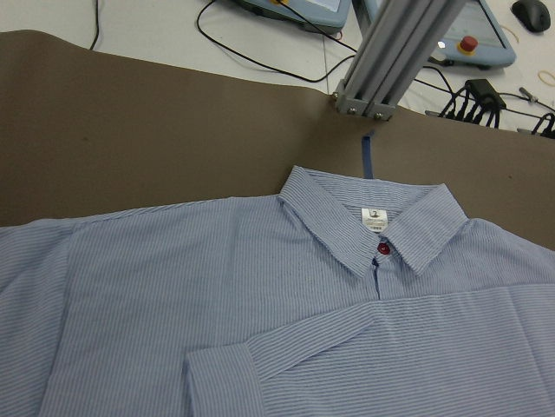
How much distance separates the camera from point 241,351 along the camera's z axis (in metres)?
0.299

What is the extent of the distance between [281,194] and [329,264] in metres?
0.079

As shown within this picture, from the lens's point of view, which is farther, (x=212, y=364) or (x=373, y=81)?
(x=373, y=81)

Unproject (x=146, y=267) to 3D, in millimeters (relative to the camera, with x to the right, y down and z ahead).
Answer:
(-104, 47, 314)

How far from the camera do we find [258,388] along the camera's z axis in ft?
0.945

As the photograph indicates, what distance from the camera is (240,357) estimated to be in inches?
11.68

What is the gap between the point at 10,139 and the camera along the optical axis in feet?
1.127

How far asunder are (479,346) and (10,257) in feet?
1.266

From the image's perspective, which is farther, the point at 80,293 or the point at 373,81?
the point at 373,81

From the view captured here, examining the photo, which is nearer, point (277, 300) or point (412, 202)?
point (277, 300)

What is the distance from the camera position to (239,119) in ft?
1.372

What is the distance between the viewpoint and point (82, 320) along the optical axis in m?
0.284

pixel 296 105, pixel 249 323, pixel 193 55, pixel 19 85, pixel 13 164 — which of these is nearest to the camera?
pixel 249 323

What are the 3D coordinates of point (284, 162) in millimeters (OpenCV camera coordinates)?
(6, -46, 405)

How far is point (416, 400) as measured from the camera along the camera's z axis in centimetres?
31.0

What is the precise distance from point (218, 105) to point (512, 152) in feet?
1.204

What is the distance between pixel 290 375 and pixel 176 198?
17.4 centimetres

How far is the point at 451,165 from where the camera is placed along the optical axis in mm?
461

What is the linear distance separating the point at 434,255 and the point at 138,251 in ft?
0.860

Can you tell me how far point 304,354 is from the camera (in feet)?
1.013

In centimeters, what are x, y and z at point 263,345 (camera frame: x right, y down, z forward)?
(-1.2, 10.5, 30.5)

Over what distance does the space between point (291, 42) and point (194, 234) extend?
467 mm

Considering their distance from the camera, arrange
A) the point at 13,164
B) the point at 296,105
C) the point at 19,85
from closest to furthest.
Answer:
the point at 13,164, the point at 19,85, the point at 296,105
